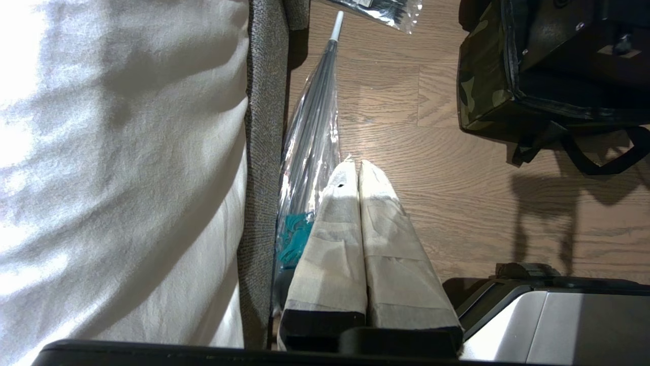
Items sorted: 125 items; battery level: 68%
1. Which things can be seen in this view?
There are gripper fingers, white fabric, a long plastic-wrapped item, a patterned bag with a strap, a silver and black object and a wooden floor.
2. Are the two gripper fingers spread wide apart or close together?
The two fingers are close together.
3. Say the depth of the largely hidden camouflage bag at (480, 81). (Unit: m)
0.584 metres.
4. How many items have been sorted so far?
So far, 125 items have been sorted.
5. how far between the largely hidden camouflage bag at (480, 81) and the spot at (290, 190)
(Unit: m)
0.393 metres.
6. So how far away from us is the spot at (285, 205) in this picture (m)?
0.596 metres.
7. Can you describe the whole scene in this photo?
The camera looks down past a pair of pale gripper fingers at a wooden floor. White fabric over a grey edge fills the left side, with a long item in clear plastic lying beside it. A camouflage bag sits at the upper right, and a silver and black object is at the lower right.
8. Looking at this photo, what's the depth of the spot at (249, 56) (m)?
0.360 metres.
